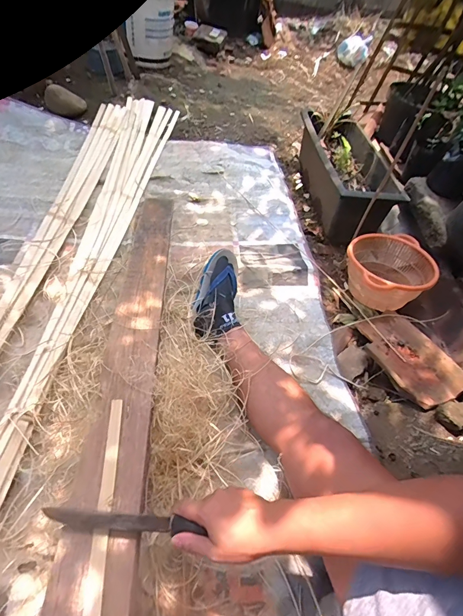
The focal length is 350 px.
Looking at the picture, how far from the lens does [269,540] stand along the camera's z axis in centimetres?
43.0

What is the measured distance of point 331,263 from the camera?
1.184m

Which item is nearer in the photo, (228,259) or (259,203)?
(228,259)

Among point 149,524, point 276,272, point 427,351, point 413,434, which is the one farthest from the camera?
point 276,272

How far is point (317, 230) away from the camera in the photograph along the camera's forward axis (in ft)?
4.077

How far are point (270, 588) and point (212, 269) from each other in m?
0.692

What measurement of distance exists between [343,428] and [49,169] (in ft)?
4.383

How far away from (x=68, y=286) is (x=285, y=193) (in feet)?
2.832

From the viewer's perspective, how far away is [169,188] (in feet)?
4.366

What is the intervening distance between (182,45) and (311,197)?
5.117 feet

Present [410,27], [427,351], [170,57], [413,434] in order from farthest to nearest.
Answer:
[170,57] > [410,27] > [427,351] > [413,434]

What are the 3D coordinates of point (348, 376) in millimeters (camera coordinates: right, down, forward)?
(293, 173, 884)

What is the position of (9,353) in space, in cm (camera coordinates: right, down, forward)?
(-51.4, 10.6, 81.4)

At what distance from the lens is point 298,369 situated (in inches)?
34.32

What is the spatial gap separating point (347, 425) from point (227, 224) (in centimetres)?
77.2

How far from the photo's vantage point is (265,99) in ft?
6.402

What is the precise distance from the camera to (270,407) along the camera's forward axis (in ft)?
2.260

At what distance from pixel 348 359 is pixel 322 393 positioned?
0.155 meters

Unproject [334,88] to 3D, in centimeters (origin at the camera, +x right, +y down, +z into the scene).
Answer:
(63.7, -135.6, 217.1)

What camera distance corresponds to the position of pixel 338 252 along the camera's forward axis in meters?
1.193

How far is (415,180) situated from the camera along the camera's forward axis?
115.1 cm

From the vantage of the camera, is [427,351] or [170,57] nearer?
[427,351]

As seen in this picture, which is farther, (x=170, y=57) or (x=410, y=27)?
(x=170, y=57)
